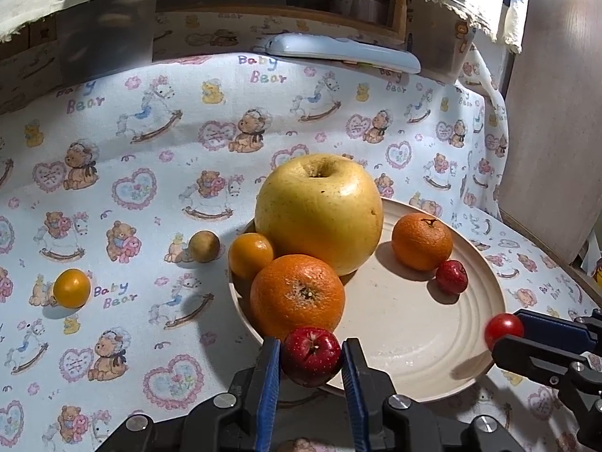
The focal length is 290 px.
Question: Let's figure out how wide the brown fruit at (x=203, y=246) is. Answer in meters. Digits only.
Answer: 0.025

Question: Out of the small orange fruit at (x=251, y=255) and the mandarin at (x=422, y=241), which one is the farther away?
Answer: mandarin

